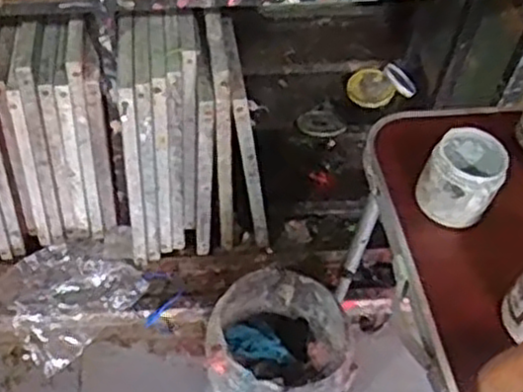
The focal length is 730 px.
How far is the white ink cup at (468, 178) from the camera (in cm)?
89.4
